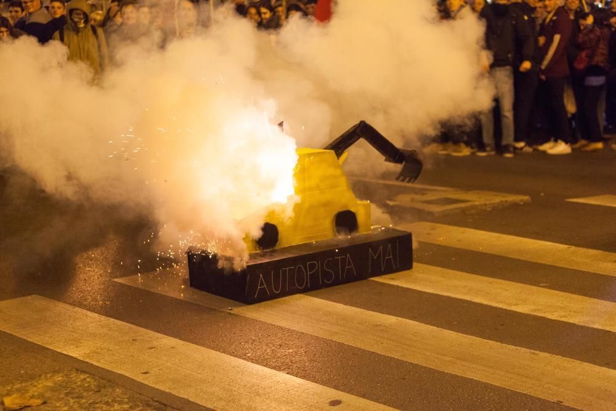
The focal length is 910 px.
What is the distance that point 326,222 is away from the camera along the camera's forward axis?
6973 millimetres

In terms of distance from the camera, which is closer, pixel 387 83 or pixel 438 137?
pixel 387 83

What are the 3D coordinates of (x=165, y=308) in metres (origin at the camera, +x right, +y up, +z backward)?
(-0.97, -0.70, -6.23)

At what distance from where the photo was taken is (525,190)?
10.9 m

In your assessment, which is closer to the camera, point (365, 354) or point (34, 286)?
point (365, 354)

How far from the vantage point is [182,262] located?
7.57m

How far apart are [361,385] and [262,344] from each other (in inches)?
34.9

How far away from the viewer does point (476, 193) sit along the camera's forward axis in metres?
10.4

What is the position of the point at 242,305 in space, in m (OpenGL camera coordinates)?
(-0.45, -0.68, -6.26)

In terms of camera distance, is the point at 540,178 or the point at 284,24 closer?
the point at 284,24

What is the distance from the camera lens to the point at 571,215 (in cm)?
933

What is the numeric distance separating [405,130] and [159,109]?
394cm

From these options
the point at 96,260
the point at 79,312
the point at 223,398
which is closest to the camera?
the point at 223,398

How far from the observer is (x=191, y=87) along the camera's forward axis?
264 inches

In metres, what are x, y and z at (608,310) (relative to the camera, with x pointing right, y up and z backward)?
(1.98, -0.69, -6.00)

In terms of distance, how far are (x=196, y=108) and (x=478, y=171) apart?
260 inches

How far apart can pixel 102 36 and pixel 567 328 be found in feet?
22.7

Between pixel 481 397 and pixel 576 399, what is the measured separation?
0.47 m

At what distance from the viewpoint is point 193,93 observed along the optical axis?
262 inches

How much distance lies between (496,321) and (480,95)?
565cm

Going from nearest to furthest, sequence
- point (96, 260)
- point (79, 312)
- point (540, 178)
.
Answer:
1. point (79, 312)
2. point (96, 260)
3. point (540, 178)

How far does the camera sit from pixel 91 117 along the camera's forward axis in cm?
989

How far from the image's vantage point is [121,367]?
5051 millimetres
